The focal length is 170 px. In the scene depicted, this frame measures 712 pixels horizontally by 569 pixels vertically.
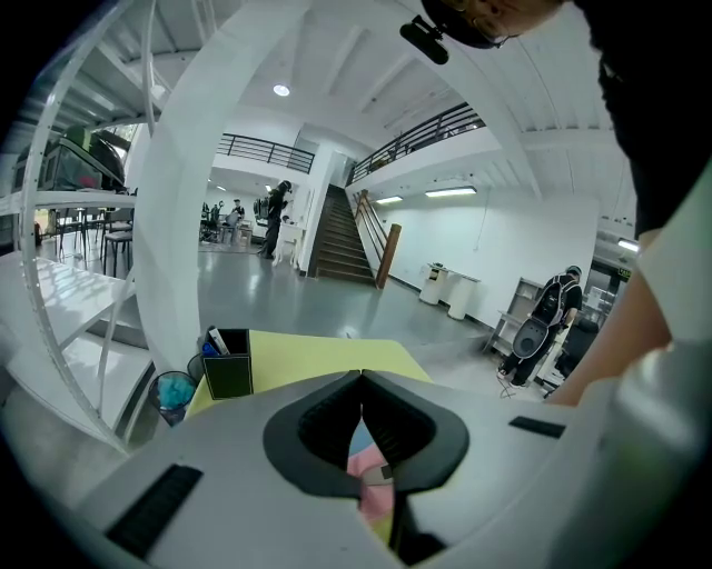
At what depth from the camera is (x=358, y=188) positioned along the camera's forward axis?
4412 mm

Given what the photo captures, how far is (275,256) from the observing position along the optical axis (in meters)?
2.739

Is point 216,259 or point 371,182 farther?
point 371,182

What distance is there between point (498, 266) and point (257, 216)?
4303 mm

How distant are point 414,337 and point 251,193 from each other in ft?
18.888

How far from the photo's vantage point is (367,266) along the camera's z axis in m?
3.484

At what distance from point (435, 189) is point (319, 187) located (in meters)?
2.500

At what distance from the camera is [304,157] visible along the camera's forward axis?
169.53 inches

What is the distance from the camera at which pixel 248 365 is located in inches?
10.15

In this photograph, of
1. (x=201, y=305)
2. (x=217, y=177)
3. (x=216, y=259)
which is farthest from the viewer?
(x=217, y=177)

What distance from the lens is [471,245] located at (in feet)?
9.181

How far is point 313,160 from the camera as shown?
4.395 m

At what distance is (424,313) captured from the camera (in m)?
2.436

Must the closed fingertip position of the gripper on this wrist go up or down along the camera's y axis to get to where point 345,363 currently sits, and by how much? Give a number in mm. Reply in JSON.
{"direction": "down", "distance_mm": 166}

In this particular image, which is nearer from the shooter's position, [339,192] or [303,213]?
[303,213]

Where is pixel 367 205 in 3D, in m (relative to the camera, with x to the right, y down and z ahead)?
(0.229, -2.128, 4.011)

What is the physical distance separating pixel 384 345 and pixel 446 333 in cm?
168.8

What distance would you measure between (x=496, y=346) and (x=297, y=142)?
280.63 inches

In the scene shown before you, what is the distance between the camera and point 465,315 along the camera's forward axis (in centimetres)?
283.7

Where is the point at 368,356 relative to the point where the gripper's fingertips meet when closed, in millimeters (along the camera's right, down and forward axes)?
(25, 168, 418)

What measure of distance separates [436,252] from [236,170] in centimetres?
609.9

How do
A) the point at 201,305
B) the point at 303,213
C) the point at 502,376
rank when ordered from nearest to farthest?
the point at 201,305 → the point at 502,376 → the point at 303,213

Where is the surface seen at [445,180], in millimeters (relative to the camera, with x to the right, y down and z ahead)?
(1768, -2208, 2866)

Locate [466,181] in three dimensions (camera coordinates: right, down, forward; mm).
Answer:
(2038, -2027, 2548)

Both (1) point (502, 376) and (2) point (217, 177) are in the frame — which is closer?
(1) point (502, 376)

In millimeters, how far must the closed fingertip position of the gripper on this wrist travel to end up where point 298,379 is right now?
340

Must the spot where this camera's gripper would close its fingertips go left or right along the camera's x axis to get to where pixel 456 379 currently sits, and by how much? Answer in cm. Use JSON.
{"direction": "right", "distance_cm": 104.7}
